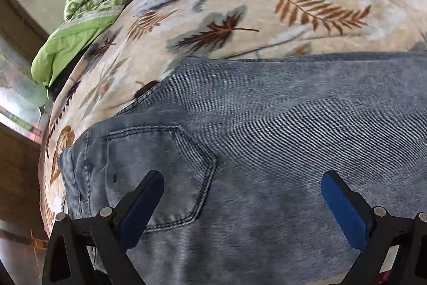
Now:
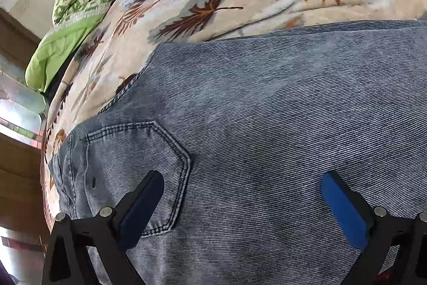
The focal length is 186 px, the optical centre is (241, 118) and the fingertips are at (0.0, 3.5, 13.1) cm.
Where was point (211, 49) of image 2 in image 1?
[234, 68]
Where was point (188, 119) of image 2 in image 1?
[212, 126]
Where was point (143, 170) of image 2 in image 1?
[168, 169]
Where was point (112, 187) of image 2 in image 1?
[134, 183]
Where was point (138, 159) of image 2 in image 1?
[163, 158]
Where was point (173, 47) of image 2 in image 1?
[199, 62]
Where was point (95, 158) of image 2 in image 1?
[117, 156]
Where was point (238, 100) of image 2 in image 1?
[258, 113]
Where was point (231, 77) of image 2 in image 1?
[251, 93]
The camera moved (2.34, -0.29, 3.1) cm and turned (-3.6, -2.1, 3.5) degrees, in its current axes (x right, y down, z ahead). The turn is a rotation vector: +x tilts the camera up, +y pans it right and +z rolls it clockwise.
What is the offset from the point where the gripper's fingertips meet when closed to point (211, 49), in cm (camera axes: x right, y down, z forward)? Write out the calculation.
Match in image 1: (234, 68)
Lens distortion: small
Without the rotation = (234, 68) rotated by (3.6, 2.1, -3.5) degrees = (237, 56)
Shift in x = 237 - 211 = 26 px
Pixels from centre = 237 - 241 = -4 px
Depth = (focal length * move right - pixels from centre * move ahead) / shift = (186 * 2.34 - (-4) * 3.1) / 26 = (435.24 - (-12.4)) / 26 = 447.64 / 26 = 17.2 cm
Right of the camera ≈ -2.9 cm
Down from the camera ≈ -6.7 cm
From the fingertips = (right, down, depth) - fingertips = (-2.9, -6.7, 17.2) - (0.0, 3.5, 13.1) = (-2.9, -10.2, 4.1) cm
Between the fingers? no
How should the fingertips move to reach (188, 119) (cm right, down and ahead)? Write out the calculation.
Match in image 1: (212, 126)
Lens distortion: small
Without the rotation = (212, 126) rotated by (3.6, 2.1, -3.5) degrees = (219, 116)
Shift in x = 219 - 188 = 31 px
Pixels from centre = 219 - 241 = -22 px
Depth = (focal length * move right - pixels from centre * move ahead) / shift = (186 * 2.34 - (-22) * 3.1) / 31 = (435.24 - (-68.2)) / 31 = 503.44 / 31 = 16.2 cm
Right of the camera = (x - centre x) * depth / focal length = (188 - 241) * 16.2 / 186 = -4.6 cm
Down from the camera = (y - centre y) * depth / focal length = (119 - 118) * 16.2 / 186 = 0.1 cm
From the fingertips = (right, down, depth) - fingertips = (-4.6, 0.1, 16.2) - (0.0, 3.5, 13.1) = (-4.6, -3.4, 3.1) cm
Between the fingers? no
